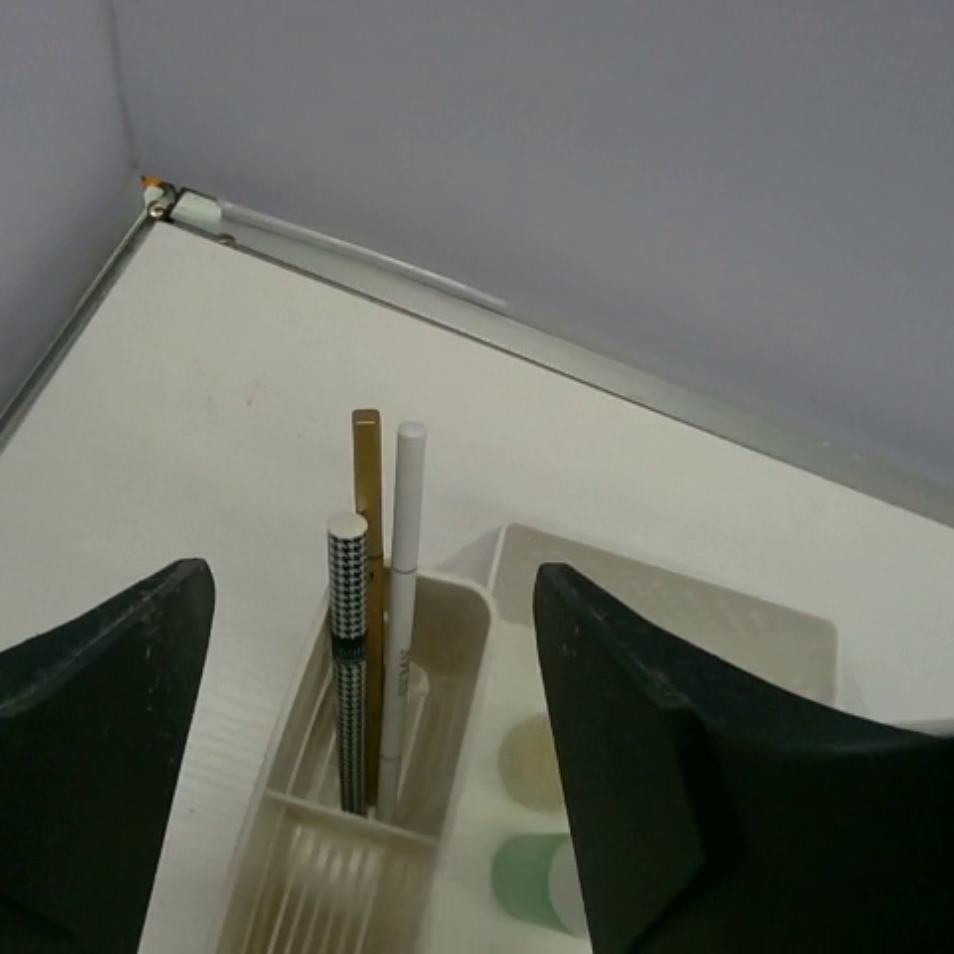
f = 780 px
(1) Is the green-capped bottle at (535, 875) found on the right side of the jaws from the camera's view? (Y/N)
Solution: Y.
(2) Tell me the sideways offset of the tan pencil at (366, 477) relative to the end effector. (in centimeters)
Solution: Left by 0.3 cm.
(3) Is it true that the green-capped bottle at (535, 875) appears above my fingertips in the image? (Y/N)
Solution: N.
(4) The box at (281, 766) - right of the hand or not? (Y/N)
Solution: N.
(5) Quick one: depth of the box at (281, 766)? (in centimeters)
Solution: 18.5 cm.
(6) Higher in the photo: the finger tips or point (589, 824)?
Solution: The finger tips.
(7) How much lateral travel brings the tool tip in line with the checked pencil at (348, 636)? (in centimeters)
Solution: Left by 0.8 cm.
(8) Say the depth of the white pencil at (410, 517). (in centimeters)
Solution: 18.8 cm.
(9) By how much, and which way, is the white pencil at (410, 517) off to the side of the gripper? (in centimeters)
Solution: Right by 0.7 cm.
